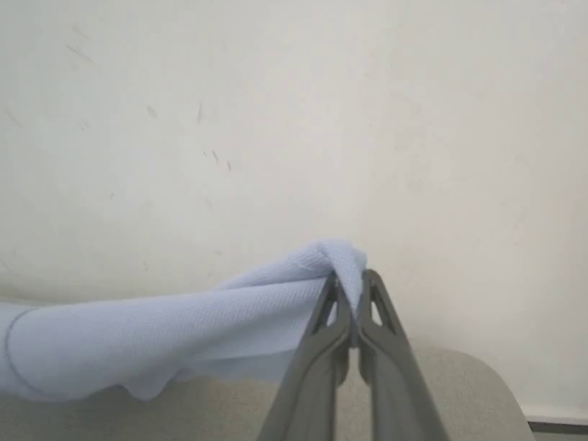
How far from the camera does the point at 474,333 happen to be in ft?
1.93

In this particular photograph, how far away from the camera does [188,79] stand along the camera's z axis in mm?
468

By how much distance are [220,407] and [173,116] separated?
359 mm

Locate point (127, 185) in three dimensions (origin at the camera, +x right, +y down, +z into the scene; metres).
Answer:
(-0.237, -0.050, 0.559)

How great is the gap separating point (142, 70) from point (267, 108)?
0.513 feet

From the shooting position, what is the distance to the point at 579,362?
0.58m

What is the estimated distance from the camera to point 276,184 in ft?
1.69

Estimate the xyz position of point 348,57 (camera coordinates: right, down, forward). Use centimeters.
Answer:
(6.4, -19.2, 42.0)

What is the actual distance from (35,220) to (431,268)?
0.63 metres

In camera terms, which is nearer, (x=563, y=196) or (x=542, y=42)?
(x=542, y=42)

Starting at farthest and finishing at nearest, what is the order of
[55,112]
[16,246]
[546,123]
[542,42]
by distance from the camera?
[16,246] > [55,112] > [546,123] > [542,42]

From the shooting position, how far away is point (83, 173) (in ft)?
1.84

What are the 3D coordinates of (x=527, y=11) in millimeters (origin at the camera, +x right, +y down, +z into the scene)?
(256, -233, 359)

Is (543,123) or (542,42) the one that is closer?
(542,42)

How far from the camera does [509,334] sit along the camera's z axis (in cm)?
57.8

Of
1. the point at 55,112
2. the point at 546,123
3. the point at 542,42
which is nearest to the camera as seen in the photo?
the point at 542,42

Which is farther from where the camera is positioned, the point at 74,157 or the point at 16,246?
the point at 16,246

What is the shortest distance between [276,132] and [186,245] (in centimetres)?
24.1

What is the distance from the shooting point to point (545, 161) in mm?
427

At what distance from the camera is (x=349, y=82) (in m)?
0.43

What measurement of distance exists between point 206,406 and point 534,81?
1.724 ft

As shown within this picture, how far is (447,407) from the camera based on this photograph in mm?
390

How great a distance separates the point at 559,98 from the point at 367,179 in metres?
0.26
